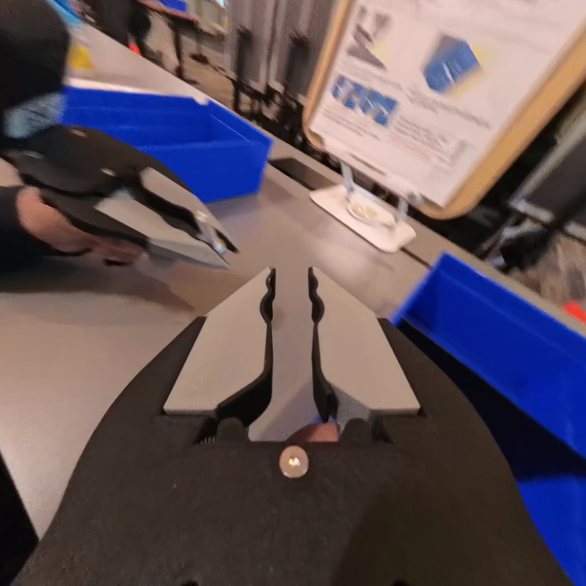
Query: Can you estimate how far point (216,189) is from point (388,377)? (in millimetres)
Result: 454
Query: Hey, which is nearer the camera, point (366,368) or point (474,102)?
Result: point (366,368)
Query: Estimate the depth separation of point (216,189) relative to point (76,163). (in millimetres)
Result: 254
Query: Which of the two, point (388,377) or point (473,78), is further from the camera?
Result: point (473,78)
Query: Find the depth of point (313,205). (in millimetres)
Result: 545
